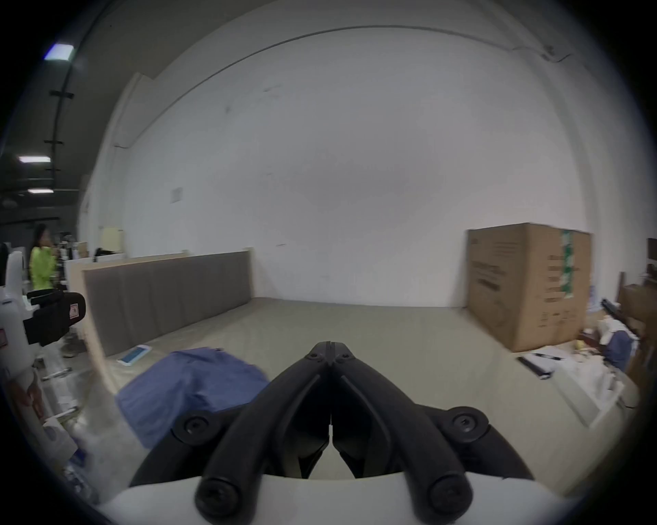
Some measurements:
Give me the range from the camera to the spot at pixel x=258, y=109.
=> About 1.31 meters from the camera.
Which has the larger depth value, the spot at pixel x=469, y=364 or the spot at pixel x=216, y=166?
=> The more distant is the spot at pixel x=216, y=166.
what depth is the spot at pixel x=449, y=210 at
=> 1.03 meters.
